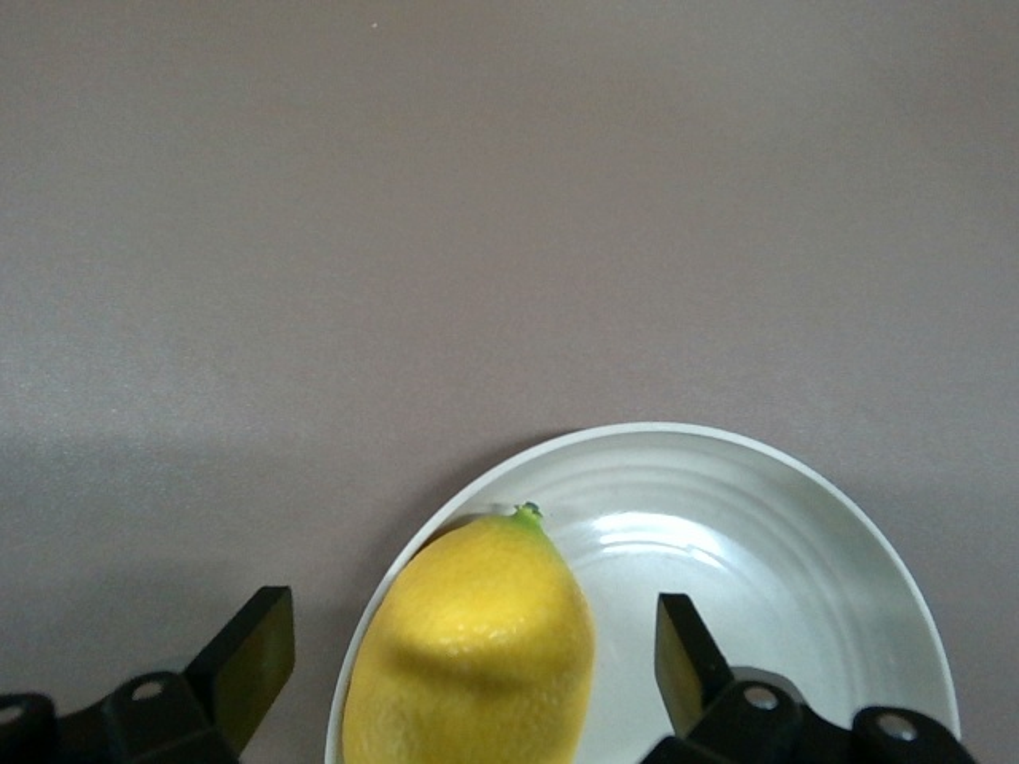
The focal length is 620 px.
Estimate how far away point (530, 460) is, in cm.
18.3
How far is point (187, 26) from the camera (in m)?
0.215
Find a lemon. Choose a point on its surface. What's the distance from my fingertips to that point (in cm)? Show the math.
Where the fingertips would meet: at (475, 622), depth ≈ 16.4 cm
Lemon: at (475, 656), depth ≈ 14.3 cm
Forward = object depth - fingertip depth = 14.3 - 16.4 = -2.1 cm
Right of the fingertips ≈ 0.1 cm
Down from the fingertips ≈ 0.0 cm
Straight-line distance = sqrt(forward^2 + right^2 + down^2) = sqrt((-2.1)^2 + 0.1^2 + 0.0^2) = 2.1 cm
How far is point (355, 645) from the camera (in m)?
0.170
